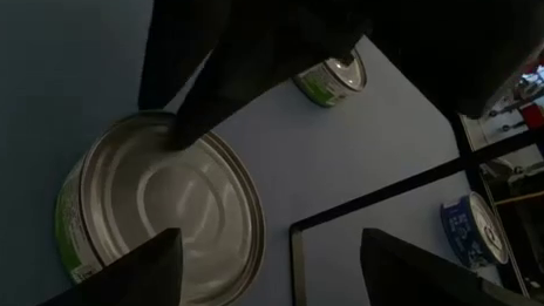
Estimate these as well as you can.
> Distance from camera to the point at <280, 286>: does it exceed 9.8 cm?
yep
